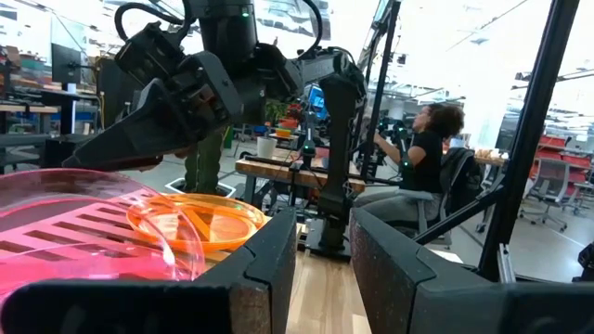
To line the gripper up with the orange plate at (227, 221), it needs to move 100 millimetres left.
The estimated depth of the orange plate at (227, 221) from the camera is 375 millimetres.
